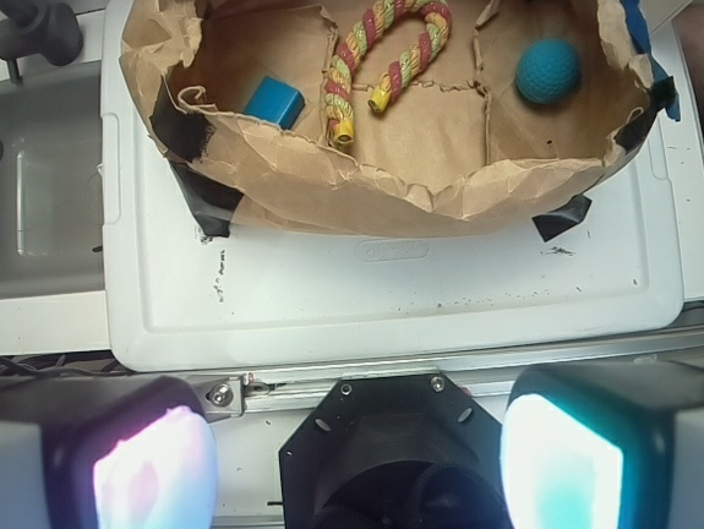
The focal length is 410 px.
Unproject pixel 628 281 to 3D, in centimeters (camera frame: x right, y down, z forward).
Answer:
(19.4, 1.2, 27.7)

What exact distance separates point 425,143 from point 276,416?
0.21 m

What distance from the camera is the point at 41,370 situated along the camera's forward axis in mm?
289

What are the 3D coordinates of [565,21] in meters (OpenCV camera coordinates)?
(0.151, -0.172, 0.273)

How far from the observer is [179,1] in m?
0.19

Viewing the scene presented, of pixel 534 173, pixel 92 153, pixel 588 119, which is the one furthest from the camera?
pixel 92 153

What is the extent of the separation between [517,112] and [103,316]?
335 mm

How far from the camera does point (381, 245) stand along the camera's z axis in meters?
0.28

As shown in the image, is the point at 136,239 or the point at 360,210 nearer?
the point at 360,210

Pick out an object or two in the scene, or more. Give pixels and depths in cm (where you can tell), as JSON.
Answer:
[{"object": "white lid", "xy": [400, 292], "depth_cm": 27.8}, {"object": "blue ball", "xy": [547, 72], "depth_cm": 25.5}, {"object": "paper basket", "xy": [400, 194], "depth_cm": 15.5}, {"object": "grey sink", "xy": [32, 194]}]

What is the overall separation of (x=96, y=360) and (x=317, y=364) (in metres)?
0.17

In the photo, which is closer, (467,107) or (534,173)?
(534,173)

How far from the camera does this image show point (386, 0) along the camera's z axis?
0.895ft

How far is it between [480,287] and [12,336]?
355 mm

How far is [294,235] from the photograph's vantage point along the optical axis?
0.28 metres

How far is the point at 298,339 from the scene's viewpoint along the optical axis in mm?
276

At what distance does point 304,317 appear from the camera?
277mm

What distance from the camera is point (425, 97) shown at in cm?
28.2
